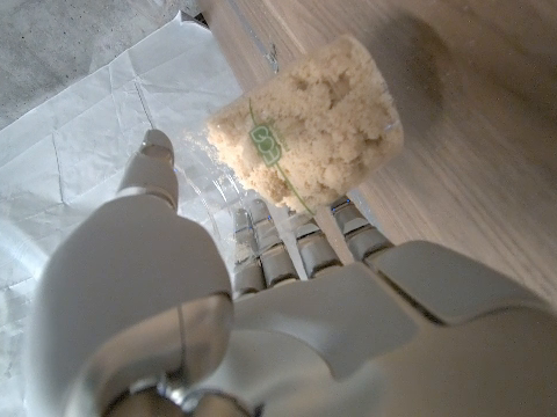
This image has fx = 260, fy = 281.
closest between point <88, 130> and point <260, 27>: point <260, 27>
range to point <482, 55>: 11.1 cm
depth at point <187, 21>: 76.8 cm
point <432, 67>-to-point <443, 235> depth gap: 4.7 cm
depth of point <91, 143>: 67.6 cm
